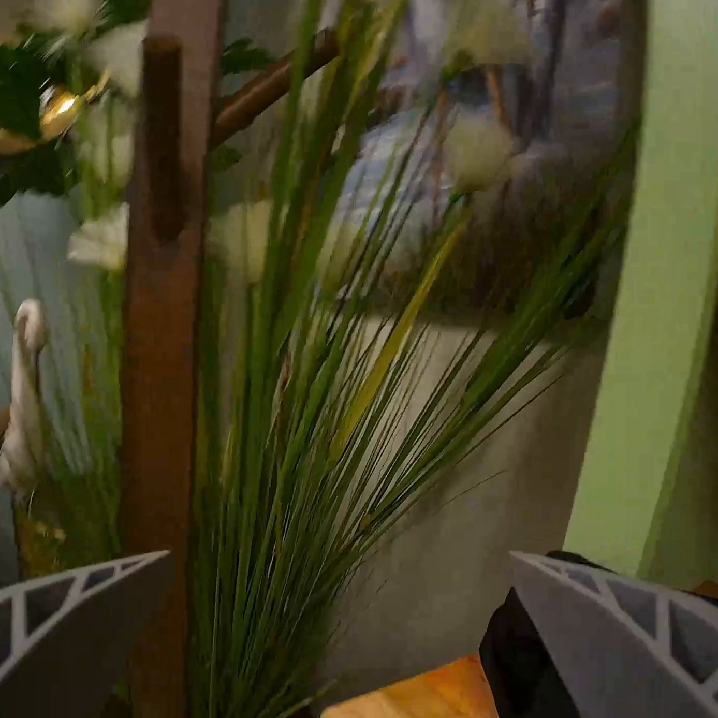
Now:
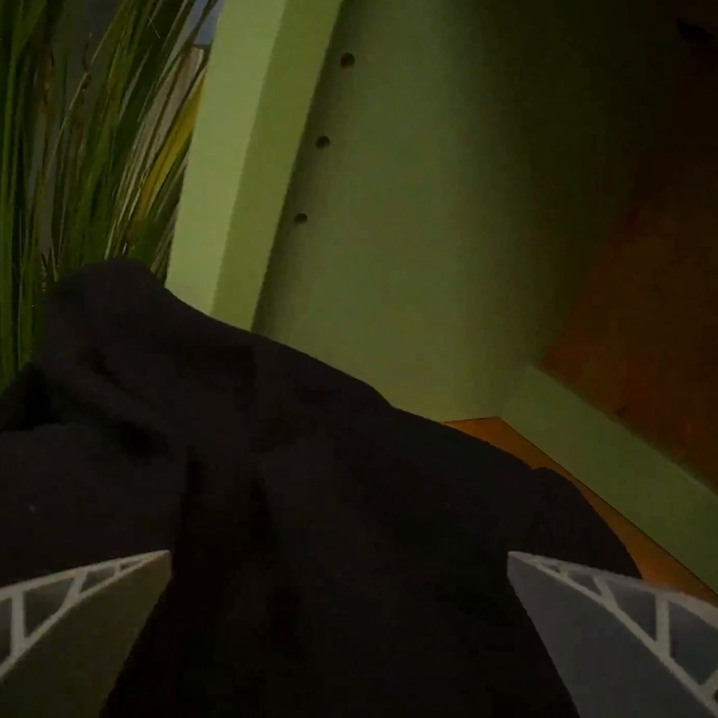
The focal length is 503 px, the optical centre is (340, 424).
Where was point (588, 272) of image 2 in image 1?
out of view
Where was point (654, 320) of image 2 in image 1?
out of view
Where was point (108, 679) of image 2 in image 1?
on the gripper
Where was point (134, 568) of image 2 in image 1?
on the gripper
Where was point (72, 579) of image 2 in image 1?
on the gripper
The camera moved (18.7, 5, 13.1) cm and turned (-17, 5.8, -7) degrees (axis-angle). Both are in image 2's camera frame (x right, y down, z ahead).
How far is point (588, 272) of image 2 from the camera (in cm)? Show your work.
Match in image 1: out of view, so can't triangulate
Estimated depth: about 36.5 cm
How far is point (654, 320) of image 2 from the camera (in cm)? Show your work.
Match in image 1: out of view, so can't triangulate
Estimated depth: about 33.7 cm
